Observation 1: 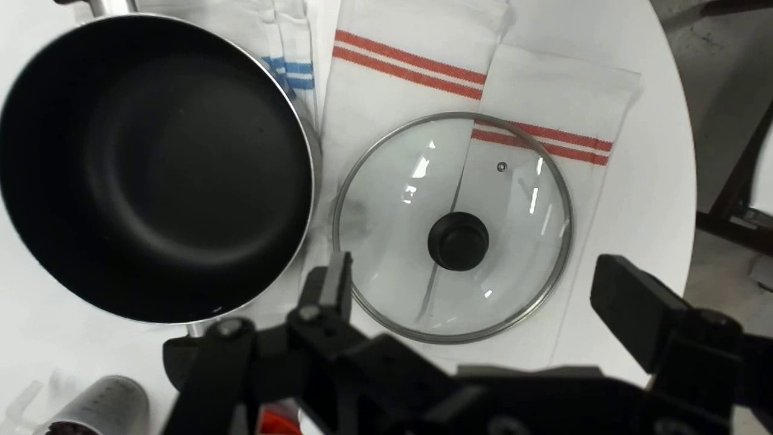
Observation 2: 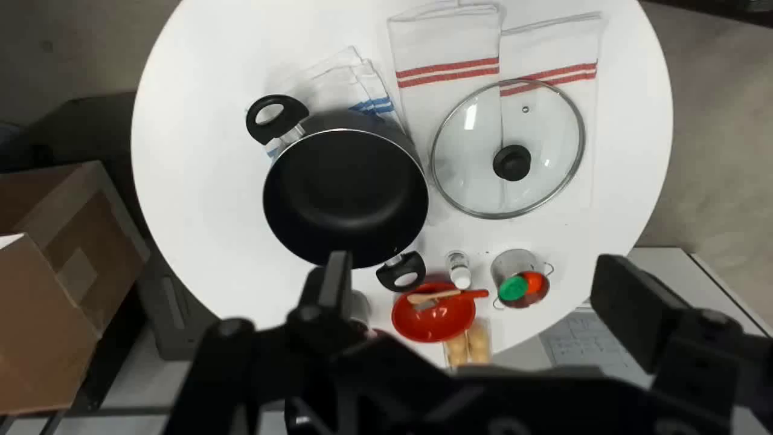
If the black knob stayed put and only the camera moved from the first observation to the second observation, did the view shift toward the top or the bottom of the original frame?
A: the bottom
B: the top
A
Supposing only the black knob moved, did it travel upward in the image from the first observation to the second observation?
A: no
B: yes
B
